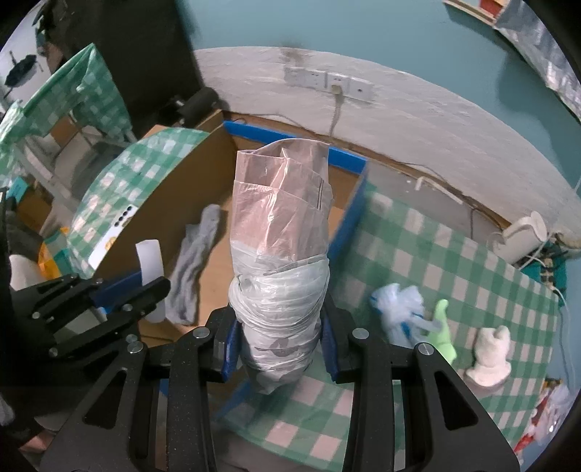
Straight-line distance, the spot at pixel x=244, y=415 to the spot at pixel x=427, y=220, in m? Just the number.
0.379
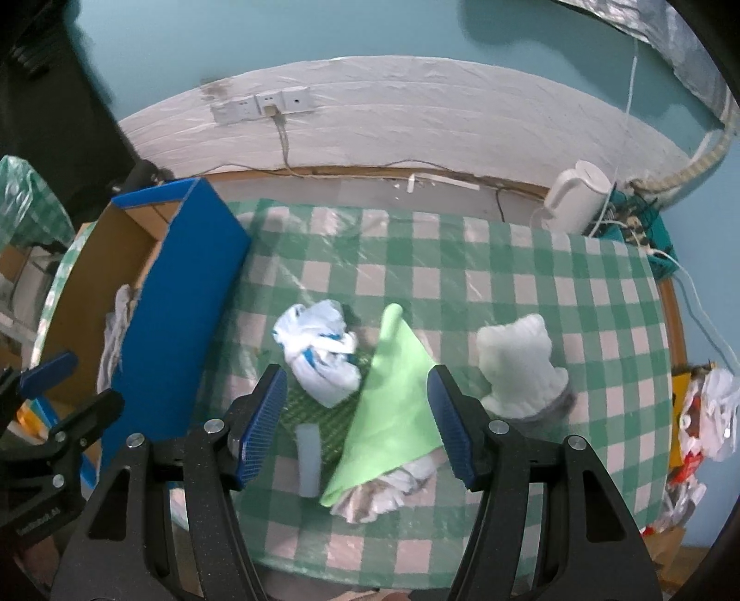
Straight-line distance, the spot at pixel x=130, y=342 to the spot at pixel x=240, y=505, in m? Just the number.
0.181
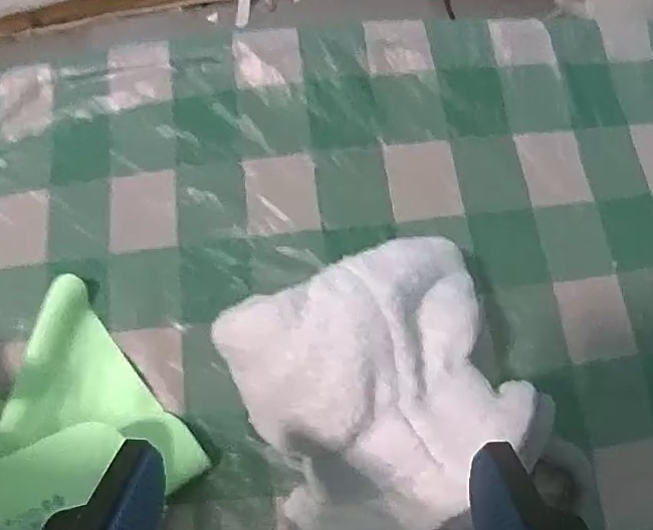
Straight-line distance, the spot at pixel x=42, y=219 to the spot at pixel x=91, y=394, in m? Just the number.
0.084
